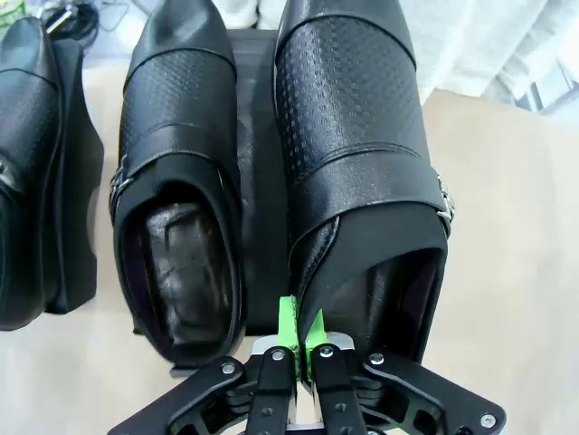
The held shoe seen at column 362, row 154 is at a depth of 11 centimeters.
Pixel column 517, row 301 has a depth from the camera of 35 centimeters.
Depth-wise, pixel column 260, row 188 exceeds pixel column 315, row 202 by 13 centimeters.
